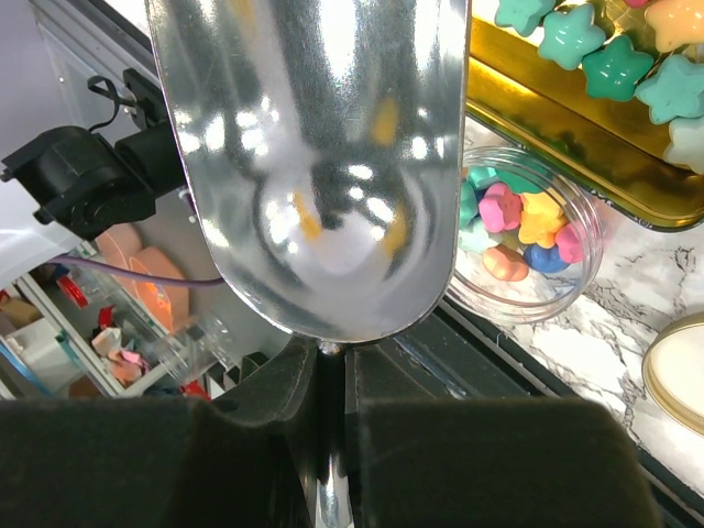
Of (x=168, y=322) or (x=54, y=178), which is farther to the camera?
(x=168, y=322)

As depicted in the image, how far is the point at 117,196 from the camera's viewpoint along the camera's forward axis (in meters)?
0.368

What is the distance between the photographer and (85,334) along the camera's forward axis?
2006mm

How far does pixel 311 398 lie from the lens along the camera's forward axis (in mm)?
77

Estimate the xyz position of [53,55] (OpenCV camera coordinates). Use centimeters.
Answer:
(-39.5, -27.6, 55.8)

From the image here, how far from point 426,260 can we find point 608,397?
249 millimetres

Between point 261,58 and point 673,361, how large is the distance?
258 mm

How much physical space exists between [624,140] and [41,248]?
0.402 meters

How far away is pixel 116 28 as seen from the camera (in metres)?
0.433

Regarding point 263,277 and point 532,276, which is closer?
point 263,277

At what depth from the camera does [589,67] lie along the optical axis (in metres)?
0.167

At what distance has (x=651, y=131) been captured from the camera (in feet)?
0.570

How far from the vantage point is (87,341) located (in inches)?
78.15

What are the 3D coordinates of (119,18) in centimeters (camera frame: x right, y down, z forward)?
(-23.2, -24.4, 42.0)

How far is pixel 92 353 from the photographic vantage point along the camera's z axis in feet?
6.361

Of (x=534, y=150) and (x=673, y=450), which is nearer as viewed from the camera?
(x=534, y=150)

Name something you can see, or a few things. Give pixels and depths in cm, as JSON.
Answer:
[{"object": "metal scoop", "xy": [319, 165], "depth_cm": 8.7}]

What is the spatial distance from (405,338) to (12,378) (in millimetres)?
2139
